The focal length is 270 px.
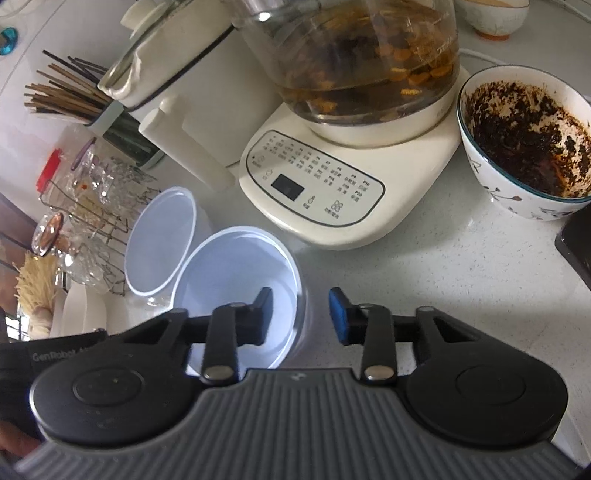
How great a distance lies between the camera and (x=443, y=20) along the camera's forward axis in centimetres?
10.7

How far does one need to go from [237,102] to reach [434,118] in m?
0.178

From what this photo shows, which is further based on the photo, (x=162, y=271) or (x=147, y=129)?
(x=162, y=271)

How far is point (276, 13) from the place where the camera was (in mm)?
118

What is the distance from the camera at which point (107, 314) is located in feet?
1.026

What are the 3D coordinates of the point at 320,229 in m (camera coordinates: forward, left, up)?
(0.183, -0.013, 0.000)

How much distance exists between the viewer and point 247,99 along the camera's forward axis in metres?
0.247

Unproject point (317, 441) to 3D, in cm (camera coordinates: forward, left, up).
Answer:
(3.8, -0.3, -3.7)

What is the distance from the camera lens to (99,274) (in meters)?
0.262

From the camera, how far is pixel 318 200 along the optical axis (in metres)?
0.193

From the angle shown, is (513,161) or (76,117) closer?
(513,161)

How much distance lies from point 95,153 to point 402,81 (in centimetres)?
31.0

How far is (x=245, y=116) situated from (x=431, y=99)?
0.177 m

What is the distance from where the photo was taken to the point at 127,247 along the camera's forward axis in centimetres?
26.1

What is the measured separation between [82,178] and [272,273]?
0.852ft

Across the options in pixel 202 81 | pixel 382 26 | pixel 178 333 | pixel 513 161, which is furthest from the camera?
pixel 202 81

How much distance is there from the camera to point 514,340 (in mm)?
125
